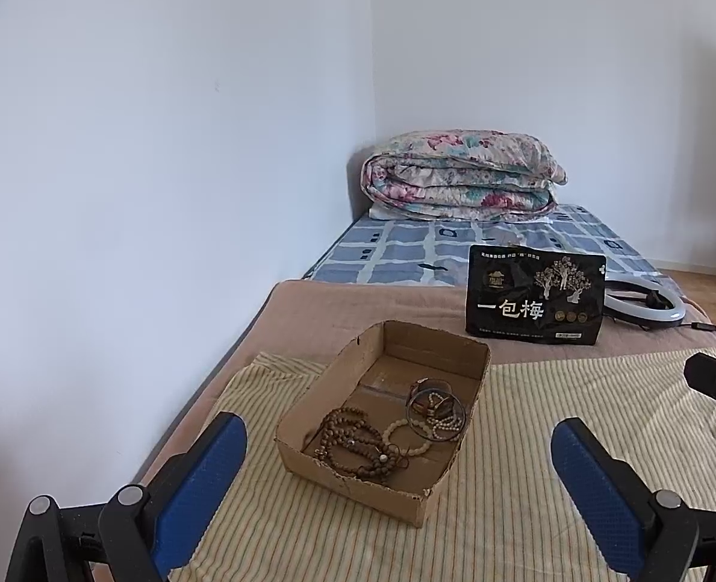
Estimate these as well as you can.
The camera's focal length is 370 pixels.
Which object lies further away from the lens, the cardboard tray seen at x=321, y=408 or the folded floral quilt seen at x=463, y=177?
folded floral quilt
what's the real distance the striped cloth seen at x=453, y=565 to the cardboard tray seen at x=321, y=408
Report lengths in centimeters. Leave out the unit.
23.5
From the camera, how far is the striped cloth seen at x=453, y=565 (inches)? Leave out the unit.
10.1
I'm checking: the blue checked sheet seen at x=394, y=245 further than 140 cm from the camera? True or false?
False
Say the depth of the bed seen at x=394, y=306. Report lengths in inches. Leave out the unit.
27.8
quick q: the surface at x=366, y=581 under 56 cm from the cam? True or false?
True
